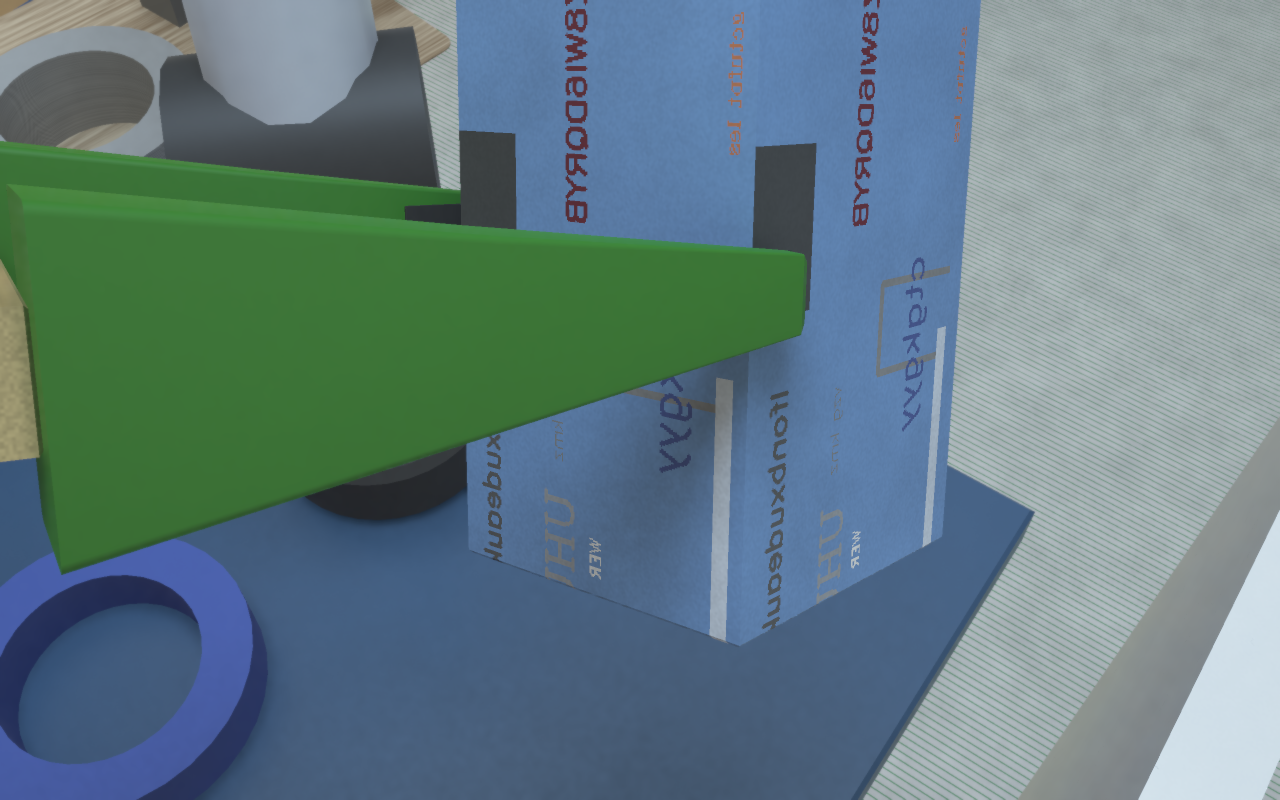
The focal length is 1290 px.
**Question:** what is distance of point (x=1125, y=179) to the camera
I need it in cm. Digits only.
**Answer:** 197.3

**Question:** Give me the range from the camera to point (x=669, y=601). I need it in cm. Digits only.
**Answer:** 22.3

**Question:** How much further away from here is point (x=1204, y=165) than point (x=781, y=618) in cm? Digits only.
**Answer:** 176.7

**Question:** What distance is point (x=64, y=100) from the camera at in cm? Digits only.
**Answer:** 67.0

**Question:** how far is point (x=64, y=100) from point (x=1125, y=179) in real life
I need it in cm. Digits only.
**Answer:** 167.7

**Question:** Say the depth of point (x=437, y=93). I need it in cm. Digits only.
**Answer:** 209.5

**Question:** Work out how far point (x=1204, y=165) is from point (x=651, y=98). I need it in cm. Digits only.
**Answer:** 200.9

**Question:** What depth would a depth sensor at the camera report for point (x=651, y=98) in cm? Digits only.
**Answer:** 20.6

